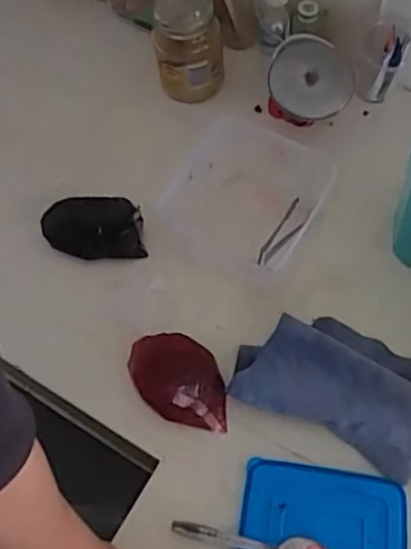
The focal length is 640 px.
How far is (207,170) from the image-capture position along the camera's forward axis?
68.1cm

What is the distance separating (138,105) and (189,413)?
1.353ft

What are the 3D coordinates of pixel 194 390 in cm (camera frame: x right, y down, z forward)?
(-1.0, 10.1, 57.6)

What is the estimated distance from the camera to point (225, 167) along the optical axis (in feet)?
2.250

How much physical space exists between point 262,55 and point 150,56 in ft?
0.478

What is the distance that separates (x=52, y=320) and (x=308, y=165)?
30.9 cm

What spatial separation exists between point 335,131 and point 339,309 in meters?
0.235

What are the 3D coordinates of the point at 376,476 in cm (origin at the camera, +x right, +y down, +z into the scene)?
(15.1, 17.6, 57.3)

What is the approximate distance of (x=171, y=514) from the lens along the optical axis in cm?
57.5

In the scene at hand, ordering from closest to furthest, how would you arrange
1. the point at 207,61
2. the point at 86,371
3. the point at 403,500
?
the point at 403,500, the point at 86,371, the point at 207,61

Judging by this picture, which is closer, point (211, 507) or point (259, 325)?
point (211, 507)

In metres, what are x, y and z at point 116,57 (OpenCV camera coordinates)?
(-0.119, -0.290, 0.836)

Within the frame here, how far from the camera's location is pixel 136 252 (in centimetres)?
68.3

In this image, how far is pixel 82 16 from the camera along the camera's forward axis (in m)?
0.875

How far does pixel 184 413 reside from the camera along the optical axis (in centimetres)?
58.0

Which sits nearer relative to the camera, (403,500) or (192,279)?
(403,500)

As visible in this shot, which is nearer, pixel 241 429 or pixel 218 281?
pixel 241 429

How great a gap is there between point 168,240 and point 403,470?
0.318 metres

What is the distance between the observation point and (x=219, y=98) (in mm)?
791

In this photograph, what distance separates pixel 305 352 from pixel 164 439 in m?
0.155

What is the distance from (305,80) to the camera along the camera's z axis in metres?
0.679

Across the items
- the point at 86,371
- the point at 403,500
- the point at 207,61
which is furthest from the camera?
the point at 207,61

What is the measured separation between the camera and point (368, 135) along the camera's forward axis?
77.9 cm
